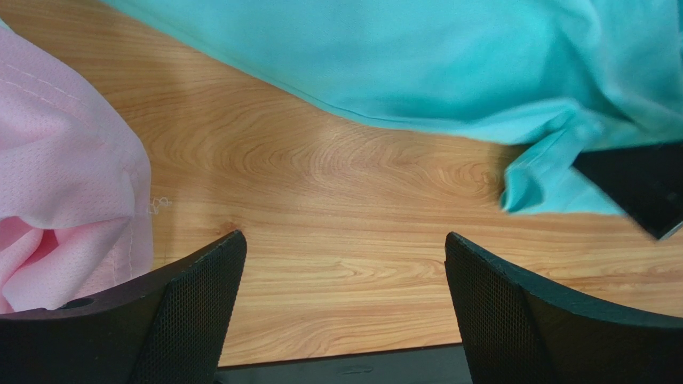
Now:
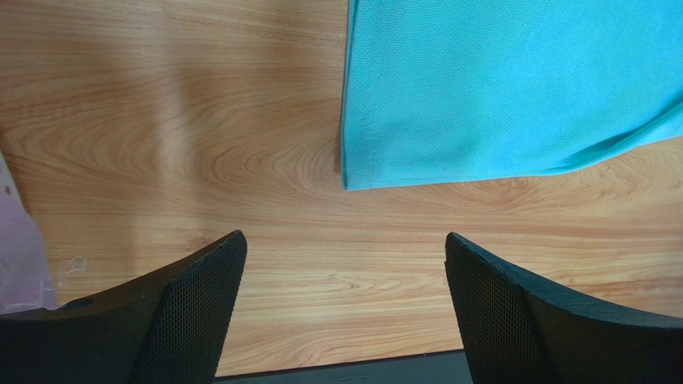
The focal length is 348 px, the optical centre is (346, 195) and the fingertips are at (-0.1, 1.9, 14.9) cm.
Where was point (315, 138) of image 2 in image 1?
[325, 138]
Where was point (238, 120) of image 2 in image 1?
[265, 123]
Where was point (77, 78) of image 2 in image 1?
[149, 88]
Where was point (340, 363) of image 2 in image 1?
[345, 354]
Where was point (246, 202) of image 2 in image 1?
[268, 192]
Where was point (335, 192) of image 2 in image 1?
[340, 184]
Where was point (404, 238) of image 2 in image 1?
[398, 227]
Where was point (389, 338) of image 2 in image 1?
[389, 328]
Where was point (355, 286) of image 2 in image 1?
[357, 273]
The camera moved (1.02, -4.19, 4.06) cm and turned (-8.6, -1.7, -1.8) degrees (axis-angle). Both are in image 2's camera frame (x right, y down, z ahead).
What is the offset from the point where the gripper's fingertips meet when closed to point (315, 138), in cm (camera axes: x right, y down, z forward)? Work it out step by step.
Same point in image 1: (325, 138)
Lens distortion: small
With the camera's turn undone = (325, 138) rotated by (8.6, 1.7, 1.8) degrees = (337, 82)
Parallax in y = 82 − 138 = -56 px
Pixels from centre = 82 − 195 = -113 px
Depth = (focal length × move down − pixels from centre × move ahead) ÷ parallax = (348 × (-4.19) − (-113) × 4.06) ÷ (-56) = (-1458.12 − (-458.78)) ÷ (-56) = -999.34 ÷ (-56) = 17.8 cm
Right of the camera = (x − centre x) × depth ÷ focal length = (315 − 346) × 17.8 ÷ 348 = -1.6 cm
Down from the camera = (y − centre y) × depth ÷ focal length = (138 − 195) × 17.8 ÷ 348 = -2.9 cm
From the fingertips = (right, down, depth) − fingertips = (-1.6, -2.9, 17.8) − (-0.1, 1.9, 14.9) = (-1.5, -4.8, 2.9) cm
Between the fingers? no
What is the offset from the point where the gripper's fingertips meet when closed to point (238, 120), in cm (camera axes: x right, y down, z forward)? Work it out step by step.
Same point in image 1: (265, 123)
Lens distortion: small
With the camera's turn undone = (265, 123) rotated by (8.6, 1.7, 1.8) degrees = (276, 65)
Parallax in y = 65 − 120 = -55 px
Pixels from centre = 65 − 195 = -130 px
Depth = (focal length × move down − pixels from centre × move ahead) ÷ parallax = (348 × (-4.19) − (-130) × 4.06) ÷ (-55) = (-1458.12 − (-527.8)) ÷ (-55) = -930.32 ÷ (-55) = 16.9 cm
Right of the camera = (x − centre x) × depth ÷ focal length = (238 − 346) × 16.9 ÷ 348 = -5.2 cm
Down from the camera = (y − centre y) × depth ÷ focal length = (120 − 195) × 16.9 ÷ 348 = -3.6 cm
From the fingertips = (right, down, depth) − fingertips = (-5.2, -3.6, 16.9) − (-0.1, 1.9, 14.9) = (-5.1, -5.5, 2.0) cm
Between the fingers? no
